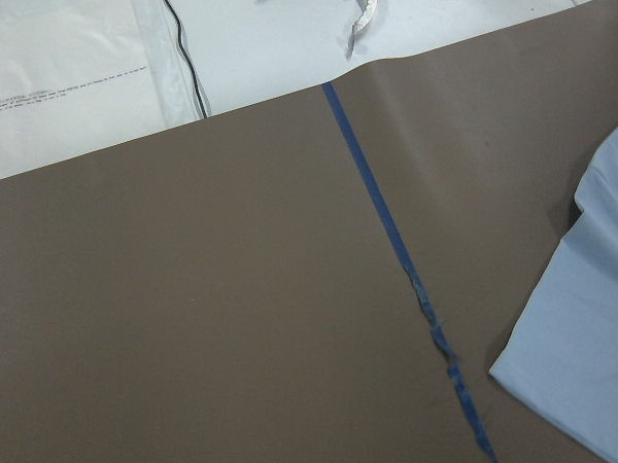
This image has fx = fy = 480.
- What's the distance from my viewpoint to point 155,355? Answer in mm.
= 382
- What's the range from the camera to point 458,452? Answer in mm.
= 363
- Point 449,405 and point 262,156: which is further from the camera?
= point 262,156
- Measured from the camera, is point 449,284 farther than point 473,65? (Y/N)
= N
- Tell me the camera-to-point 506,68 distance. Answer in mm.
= 487
